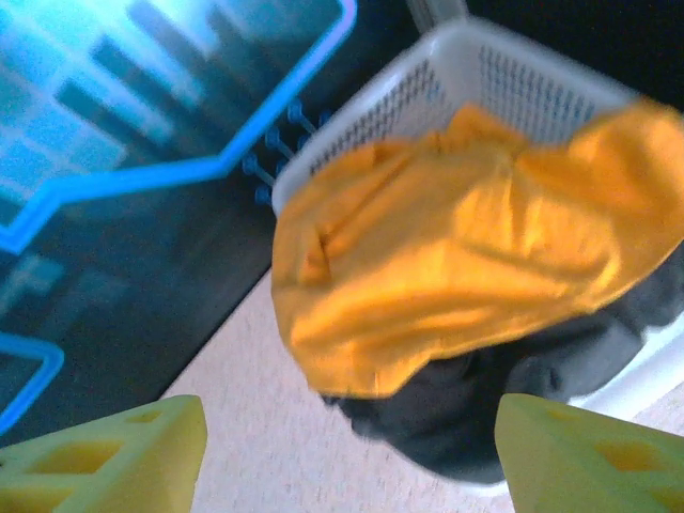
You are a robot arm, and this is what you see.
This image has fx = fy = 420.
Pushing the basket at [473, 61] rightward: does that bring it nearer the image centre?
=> no
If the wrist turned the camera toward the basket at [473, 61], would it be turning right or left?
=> right
